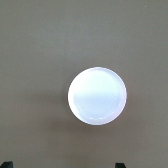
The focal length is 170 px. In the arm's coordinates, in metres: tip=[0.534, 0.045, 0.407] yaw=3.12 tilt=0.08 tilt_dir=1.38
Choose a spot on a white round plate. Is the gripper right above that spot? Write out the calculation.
White round plate: at (96, 96)
Spot straight below the gripper: (74, 98)
Gap right in the image ≈ 0.073 m
Gap up in the image ≈ 0.008 m
Image right, in the arm's axes = (cos(yaw), sin(yaw)) = (cos(3.12), sin(3.12)) = (-1.000, 0.022)
Image up, in the arm's axes = (-sin(yaw), cos(yaw)) = (-0.022, -1.000)
Move = gap right · image right + gap up · image up = 0.073 · (-1.000, 0.022) + 0.008 · (-0.022, -1.000) = (-0.073, -0.006) m
Goal = tip + move = (0.534, 0.045) + (-0.073, -0.006) = (0.461, 0.039) m
Distance to move = √((-0.073)² + (-0.006)²) = 0.073 m
Lined up (within 0.02 m)? 0.073 ≥ 0.02, so no
